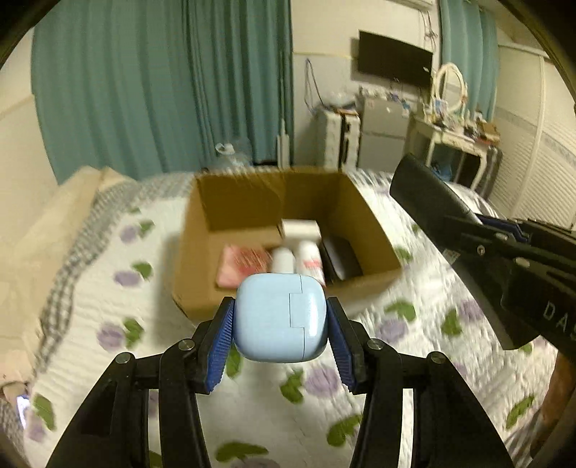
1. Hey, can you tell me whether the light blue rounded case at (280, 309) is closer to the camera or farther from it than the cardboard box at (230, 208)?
closer
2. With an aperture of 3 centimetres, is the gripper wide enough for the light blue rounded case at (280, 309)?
no
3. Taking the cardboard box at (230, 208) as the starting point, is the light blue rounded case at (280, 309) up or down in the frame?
down
